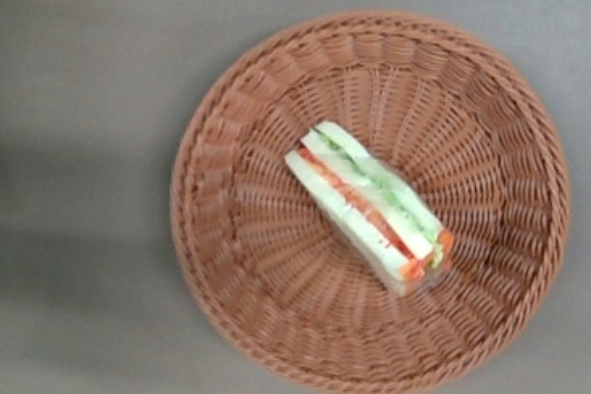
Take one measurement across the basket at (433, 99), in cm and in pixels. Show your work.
Actual size ≈ 29.1 cm
Edge pixels: (171, 204), (567, 204)
Apparent size = 567 - 171 = 396 px
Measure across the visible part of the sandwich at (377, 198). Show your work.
Actual size ≈ 5.4 cm
Edge pixels: (341, 230), (401, 179)
Apparent size = sqrt((401 - 341)^2 + (230 - 179)^2) = 79 px
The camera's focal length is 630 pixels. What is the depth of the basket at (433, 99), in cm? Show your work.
Depth = focal length * actual size / apparent size = 630 * 29.1 / 396 = 46.3 cm
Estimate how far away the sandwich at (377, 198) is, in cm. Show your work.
Depth = focal length * actual size / apparent size = 630 * 5.4 / 79 = 43.1 cm
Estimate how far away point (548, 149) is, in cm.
44.5
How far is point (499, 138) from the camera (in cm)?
48.2
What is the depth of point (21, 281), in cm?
55.1
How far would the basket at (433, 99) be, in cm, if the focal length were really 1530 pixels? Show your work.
Depth = focal length * actual size / apparent size = 1530 * 29.1 / 396 = 112.4 cm
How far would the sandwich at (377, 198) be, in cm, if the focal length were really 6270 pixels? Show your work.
Depth = focal length * actual size / apparent size = 6270 * 5.4 / 79 = 428.6 cm
